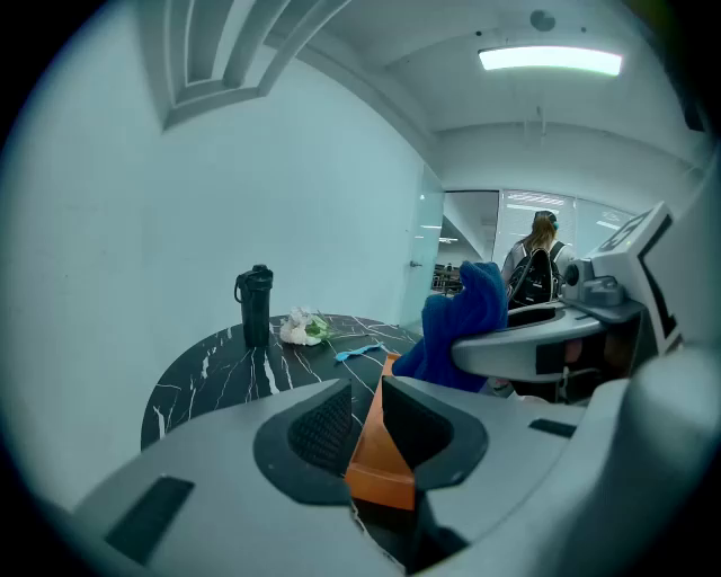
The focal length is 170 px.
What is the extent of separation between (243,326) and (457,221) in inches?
147.73

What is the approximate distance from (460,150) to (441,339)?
3.480 m

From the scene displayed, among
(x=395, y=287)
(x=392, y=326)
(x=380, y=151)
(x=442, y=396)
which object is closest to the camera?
(x=442, y=396)

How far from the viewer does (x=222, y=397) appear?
0.741 feet

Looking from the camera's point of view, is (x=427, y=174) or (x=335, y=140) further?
(x=427, y=174)

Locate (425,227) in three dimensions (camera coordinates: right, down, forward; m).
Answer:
(0.886, -0.905, 2.250)

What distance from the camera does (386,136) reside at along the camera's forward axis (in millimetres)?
1454

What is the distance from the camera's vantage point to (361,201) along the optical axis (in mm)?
1397

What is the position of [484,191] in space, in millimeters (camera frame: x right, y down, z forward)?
(1898, -1554, 2086)

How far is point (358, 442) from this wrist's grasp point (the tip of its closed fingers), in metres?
0.123

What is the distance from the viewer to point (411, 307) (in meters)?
2.391

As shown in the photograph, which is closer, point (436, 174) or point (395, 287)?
point (395, 287)

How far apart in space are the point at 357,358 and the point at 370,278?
4.137ft

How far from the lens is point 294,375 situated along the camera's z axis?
1.102 feet

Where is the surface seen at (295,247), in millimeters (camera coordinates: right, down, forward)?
(-449, -293, 1081)

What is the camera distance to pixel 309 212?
3.575 ft

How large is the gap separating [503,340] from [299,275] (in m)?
1.191

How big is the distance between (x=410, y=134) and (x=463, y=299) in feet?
8.842

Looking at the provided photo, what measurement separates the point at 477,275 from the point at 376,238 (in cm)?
159.9

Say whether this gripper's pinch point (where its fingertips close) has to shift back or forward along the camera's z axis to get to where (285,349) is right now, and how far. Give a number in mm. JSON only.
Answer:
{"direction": "forward", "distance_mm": 317}

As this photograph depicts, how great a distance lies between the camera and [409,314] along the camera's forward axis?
7.867 ft

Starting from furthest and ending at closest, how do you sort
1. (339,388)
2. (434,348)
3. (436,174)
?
(436,174) > (434,348) > (339,388)

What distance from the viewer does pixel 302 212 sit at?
105.4 cm

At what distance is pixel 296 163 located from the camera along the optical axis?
0.936 meters

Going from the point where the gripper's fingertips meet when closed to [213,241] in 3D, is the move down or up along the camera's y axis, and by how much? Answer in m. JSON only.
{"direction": "up", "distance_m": 0.319}

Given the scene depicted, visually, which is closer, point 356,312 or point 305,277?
point 305,277

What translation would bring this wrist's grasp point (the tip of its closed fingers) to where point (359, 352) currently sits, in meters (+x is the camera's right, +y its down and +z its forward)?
(-0.016, 0.123, 0.363)
